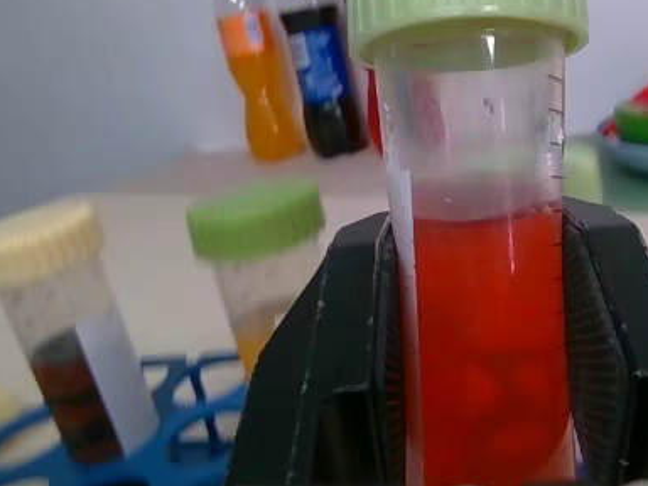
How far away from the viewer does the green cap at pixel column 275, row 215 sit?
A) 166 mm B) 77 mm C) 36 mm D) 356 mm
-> A) 166 mm
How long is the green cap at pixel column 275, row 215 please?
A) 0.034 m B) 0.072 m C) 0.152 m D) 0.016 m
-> A) 0.034 m
